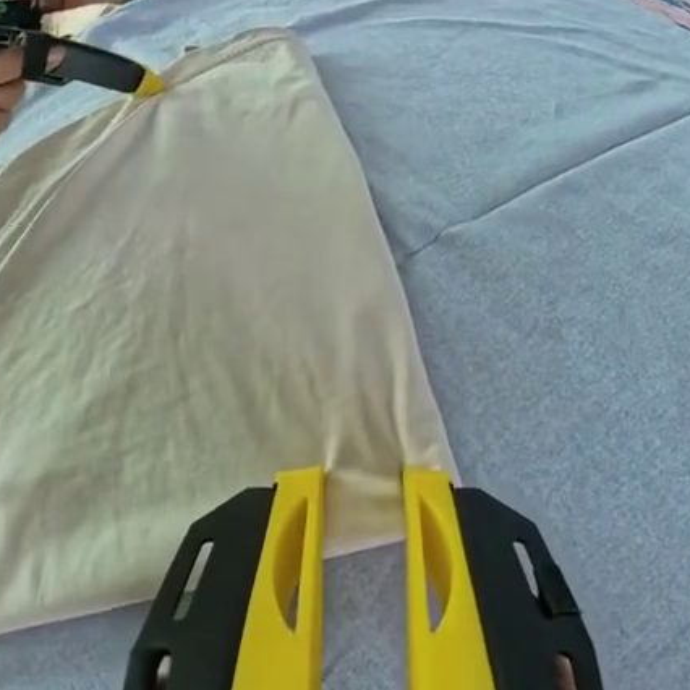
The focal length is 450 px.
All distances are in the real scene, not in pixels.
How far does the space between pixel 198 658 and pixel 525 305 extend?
0.195m

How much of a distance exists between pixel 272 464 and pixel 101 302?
0.131m

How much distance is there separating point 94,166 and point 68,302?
0.128 meters

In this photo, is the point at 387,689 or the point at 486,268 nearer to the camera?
the point at 387,689

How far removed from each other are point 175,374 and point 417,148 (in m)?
0.189

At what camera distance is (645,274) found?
213 millimetres

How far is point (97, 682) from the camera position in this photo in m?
0.140

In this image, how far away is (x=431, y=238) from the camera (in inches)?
9.00

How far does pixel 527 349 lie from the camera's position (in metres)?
0.194

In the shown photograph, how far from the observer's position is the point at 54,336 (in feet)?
0.707

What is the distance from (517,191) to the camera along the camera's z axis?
0.245 m

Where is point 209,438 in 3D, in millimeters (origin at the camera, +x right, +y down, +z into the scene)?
(-56, 36, 180)

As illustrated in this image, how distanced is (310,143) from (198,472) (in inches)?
7.66

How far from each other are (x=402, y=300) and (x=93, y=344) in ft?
0.490

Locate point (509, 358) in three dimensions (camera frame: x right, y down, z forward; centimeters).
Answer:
(7.1, 0.3, 19.2)

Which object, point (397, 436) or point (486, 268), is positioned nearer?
point (397, 436)

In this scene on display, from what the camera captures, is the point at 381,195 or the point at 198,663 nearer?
the point at 198,663

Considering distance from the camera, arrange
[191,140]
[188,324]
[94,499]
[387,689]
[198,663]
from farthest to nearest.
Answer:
[191,140], [188,324], [94,499], [387,689], [198,663]

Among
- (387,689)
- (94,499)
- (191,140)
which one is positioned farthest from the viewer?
(191,140)

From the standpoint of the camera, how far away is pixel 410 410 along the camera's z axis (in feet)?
0.580

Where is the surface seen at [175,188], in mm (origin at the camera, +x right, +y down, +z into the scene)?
(-97, -96, 258)

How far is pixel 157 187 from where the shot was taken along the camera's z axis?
263 mm

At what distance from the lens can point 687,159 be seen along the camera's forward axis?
263mm
